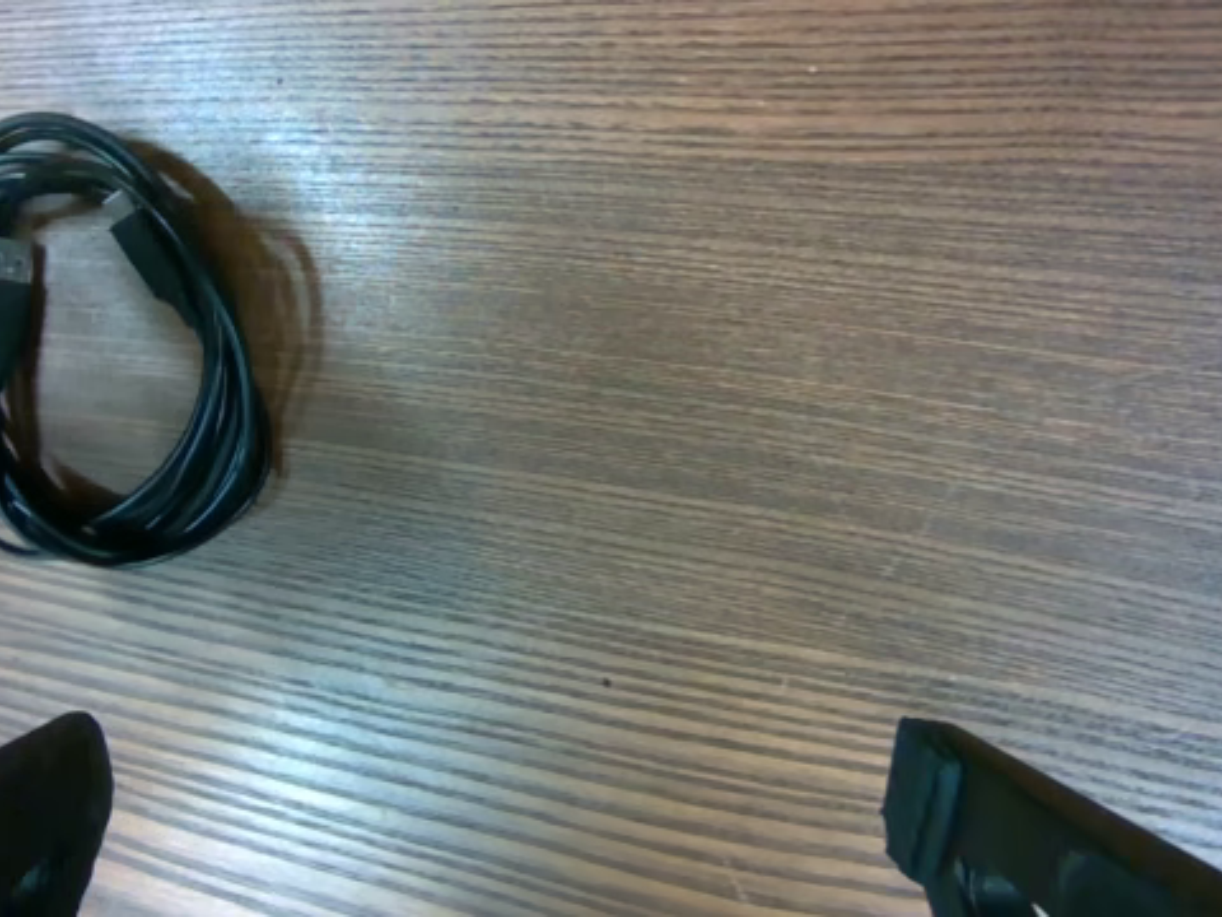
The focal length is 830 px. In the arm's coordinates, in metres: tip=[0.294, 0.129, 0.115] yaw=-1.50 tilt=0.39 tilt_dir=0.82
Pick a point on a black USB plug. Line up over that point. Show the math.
Black USB plug: pixel (1, 319)
Where the gripper would land: (645, 520)
Error right in the image ~ -0.203 m
Error up in the image ~ 0.052 m
Image right, in the arm's axes = (cos(yaw), sin(yaw)) = (cos(-1.50), sin(-1.50)) = (0.071, -0.997)
Image up, in the arm's axes = (-sin(yaw), cos(yaw)) = (0.997, 0.071)
Move = error right * image right + error up * image up = -0.203 * (0.071, -0.997) + 0.052 * (0.997, 0.071) = (0.037, 0.206) m
Target = tip + move = (0.294, 0.129) + (0.037, 0.206) = (0.331, 0.335) m
Distance to move = sqrt(0.037**2 + 0.206**2) = 0.209 m
Lined up before the move (within 0.02 m)? 0.209 >= 0.02, so no
